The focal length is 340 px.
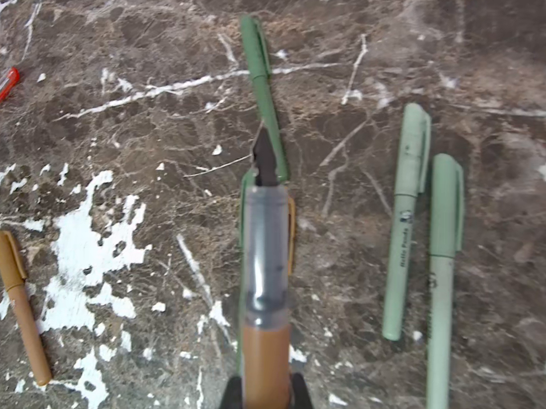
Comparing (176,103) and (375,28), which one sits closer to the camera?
(375,28)

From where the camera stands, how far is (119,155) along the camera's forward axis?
0.291 m

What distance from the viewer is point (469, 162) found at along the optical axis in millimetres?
215

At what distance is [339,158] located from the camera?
0.238 metres

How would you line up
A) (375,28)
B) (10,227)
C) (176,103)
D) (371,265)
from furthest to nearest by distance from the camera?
(10,227)
(176,103)
(375,28)
(371,265)

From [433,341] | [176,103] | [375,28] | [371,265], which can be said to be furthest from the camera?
[176,103]

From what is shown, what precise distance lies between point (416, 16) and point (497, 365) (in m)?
0.217

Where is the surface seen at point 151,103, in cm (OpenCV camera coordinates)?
(-11.0, -8.5, 29.2)

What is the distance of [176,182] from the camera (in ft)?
0.888

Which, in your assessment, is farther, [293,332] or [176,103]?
[176,103]

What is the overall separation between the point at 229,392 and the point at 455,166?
0.601 feet

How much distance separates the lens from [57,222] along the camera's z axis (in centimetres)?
29.6

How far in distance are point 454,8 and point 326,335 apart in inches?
9.03

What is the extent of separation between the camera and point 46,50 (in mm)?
346

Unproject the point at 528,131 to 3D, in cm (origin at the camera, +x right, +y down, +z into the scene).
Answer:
(15.7, -4.3, 20.9)

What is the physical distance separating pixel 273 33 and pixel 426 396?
0.260m

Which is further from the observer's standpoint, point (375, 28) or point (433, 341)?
point (375, 28)

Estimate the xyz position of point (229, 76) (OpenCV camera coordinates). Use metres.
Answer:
(-0.037, -0.102, 0.275)

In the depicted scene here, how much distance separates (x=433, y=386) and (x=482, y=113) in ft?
0.515

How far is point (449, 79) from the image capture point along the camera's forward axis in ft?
0.744

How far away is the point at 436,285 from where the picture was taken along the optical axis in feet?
0.652

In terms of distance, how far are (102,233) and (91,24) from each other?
8.39 inches

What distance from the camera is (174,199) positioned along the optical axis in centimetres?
26.8
